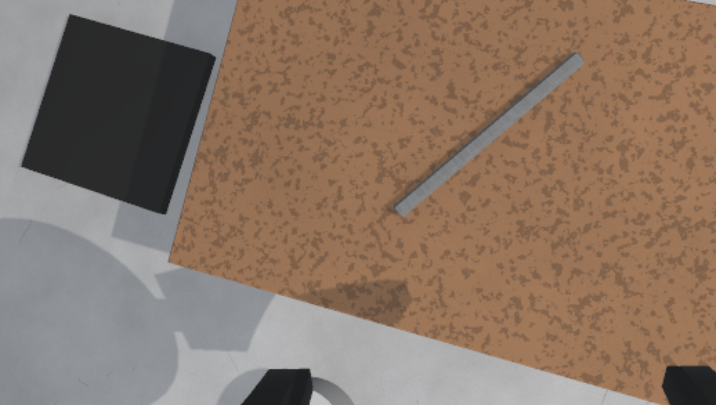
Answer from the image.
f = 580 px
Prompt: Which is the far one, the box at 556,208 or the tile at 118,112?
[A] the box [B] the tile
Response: [B]

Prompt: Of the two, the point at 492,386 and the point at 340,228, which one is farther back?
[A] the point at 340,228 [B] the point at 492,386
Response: [B]

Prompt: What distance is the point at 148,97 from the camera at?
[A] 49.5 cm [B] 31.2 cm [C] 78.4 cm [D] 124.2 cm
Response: [B]

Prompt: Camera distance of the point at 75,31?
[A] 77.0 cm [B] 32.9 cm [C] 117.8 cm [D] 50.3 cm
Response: [B]

